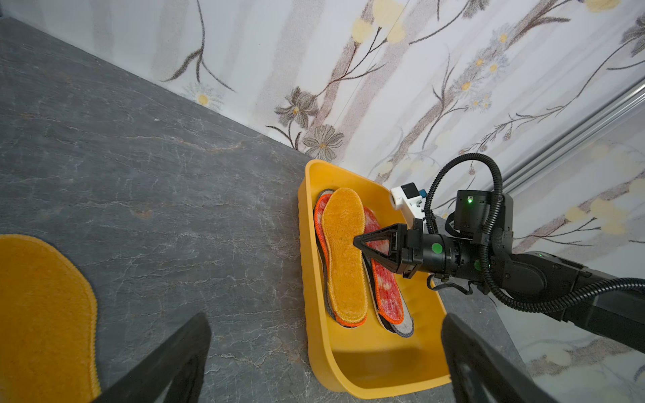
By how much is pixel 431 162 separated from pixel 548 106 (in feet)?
1.017

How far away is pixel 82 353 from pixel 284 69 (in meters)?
0.480

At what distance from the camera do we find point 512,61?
1.671 feet

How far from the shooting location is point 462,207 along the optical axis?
317 mm

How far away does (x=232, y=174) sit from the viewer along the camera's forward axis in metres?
0.396

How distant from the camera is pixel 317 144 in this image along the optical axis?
59.0 centimetres

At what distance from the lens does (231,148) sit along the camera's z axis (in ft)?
1.415

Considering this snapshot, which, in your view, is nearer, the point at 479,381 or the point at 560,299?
the point at 479,381

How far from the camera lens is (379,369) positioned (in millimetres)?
315

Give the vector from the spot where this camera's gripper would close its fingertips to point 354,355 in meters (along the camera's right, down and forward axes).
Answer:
(0.036, 0.153, 0.217)

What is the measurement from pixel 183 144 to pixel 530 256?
0.516m

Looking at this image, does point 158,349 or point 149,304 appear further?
point 149,304

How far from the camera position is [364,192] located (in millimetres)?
521

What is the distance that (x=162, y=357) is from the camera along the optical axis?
67 mm

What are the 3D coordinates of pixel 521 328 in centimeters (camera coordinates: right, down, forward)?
(52.1, 32.8, 60.7)

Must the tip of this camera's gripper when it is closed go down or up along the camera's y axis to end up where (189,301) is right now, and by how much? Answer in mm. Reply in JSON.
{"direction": "down", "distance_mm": 57}

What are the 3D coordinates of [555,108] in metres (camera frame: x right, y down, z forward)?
(0.602, -0.225, 0.597)

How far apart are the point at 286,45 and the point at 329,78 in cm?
10.5

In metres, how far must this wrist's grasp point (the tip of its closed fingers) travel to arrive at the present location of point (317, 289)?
0.179

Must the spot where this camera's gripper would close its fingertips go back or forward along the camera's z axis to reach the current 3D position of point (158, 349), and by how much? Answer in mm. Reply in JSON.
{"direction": "back", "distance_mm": 26}

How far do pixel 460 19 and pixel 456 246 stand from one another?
42.5 centimetres

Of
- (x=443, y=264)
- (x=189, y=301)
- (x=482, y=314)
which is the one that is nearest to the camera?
(x=189, y=301)

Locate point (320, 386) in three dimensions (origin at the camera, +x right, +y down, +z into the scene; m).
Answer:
(-0.009, 0.213, 0.273)

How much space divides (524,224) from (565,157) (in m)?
0.207

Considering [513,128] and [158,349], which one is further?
[513,128]

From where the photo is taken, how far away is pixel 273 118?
530 mm

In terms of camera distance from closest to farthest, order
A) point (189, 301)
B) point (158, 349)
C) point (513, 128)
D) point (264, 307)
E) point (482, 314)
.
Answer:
point (158, 349)
point (189, 301)
point (264, 307)
point (482, 314)
point (513, 128)
